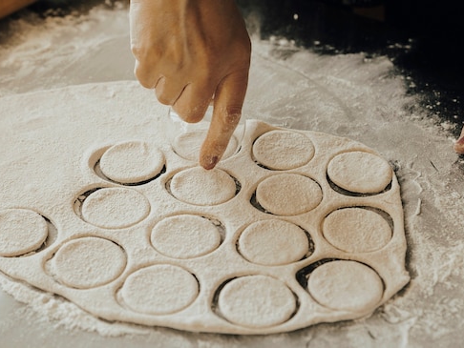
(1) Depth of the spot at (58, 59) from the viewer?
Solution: ~109.2 cm.
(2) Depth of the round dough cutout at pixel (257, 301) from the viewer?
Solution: ~77.6 cm.
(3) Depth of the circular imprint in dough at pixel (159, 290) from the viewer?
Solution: ~78.6 cm.
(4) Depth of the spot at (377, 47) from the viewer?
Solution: ~109.4 cm.
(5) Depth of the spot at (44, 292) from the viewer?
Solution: ~79.4 cm.
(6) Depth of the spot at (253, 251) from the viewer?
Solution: ~81.7 cm.
